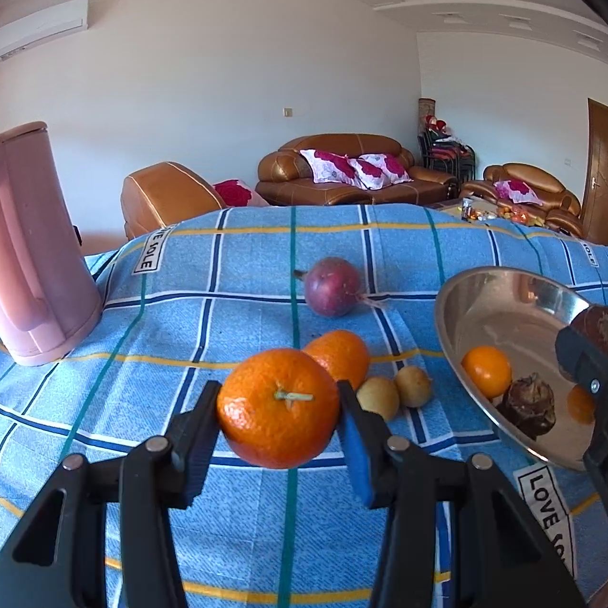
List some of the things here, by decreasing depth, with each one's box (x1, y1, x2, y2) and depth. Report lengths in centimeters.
1. pink and white pillow: [358, 154, 413, 185], 246.8 cm
2. brown leather sofa: [256, 134, 458, 206], 221.7 cm
3. pink and white pillow: [349, 158, 392, 190], 220.8 cm
4. pink and white pillow: [300, 149, 364, 189], 210.4 cm
5. pink and white pillow: [213, 179, 270, 207], 176.1 cm
6. brown leather armchair: [121, 162, 227, 239], 105.8 cm
7. red onion: [294, 257, 364, 317], 22.9 cm

